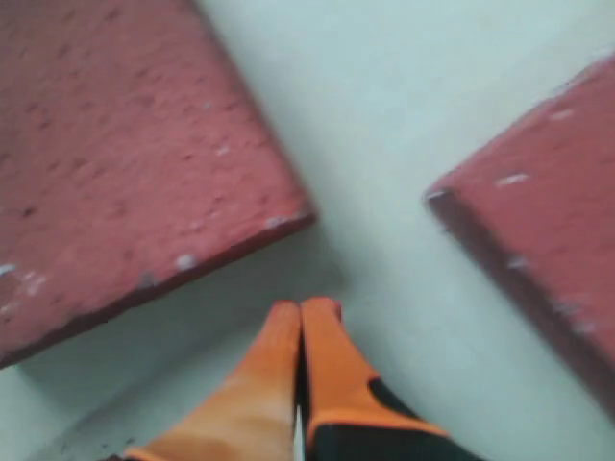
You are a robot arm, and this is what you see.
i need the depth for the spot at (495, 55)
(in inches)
~5.9 inches.

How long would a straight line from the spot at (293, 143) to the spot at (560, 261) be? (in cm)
~8.6 centimeters.

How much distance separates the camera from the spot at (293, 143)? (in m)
~0.154 meters.

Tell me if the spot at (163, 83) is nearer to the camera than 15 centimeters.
Yes.

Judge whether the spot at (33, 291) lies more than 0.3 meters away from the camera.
No.

